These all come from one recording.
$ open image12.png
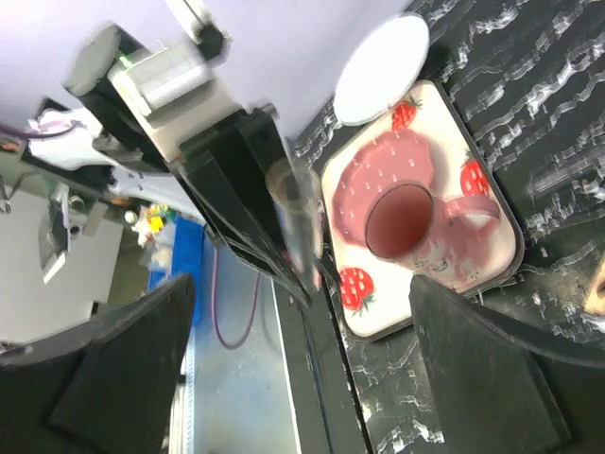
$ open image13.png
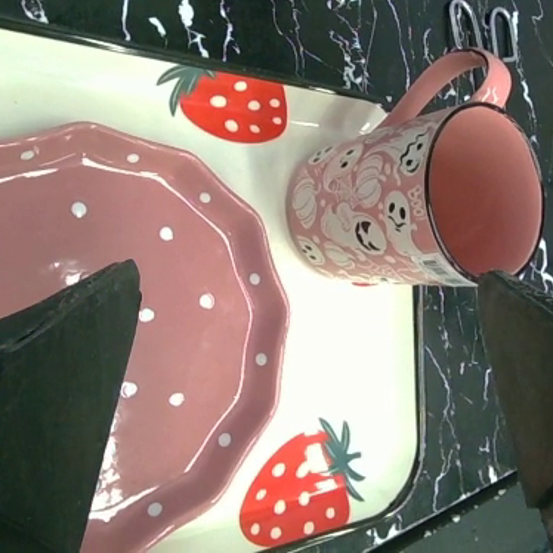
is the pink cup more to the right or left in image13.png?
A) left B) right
B
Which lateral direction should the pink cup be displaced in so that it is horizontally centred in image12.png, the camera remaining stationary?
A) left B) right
A
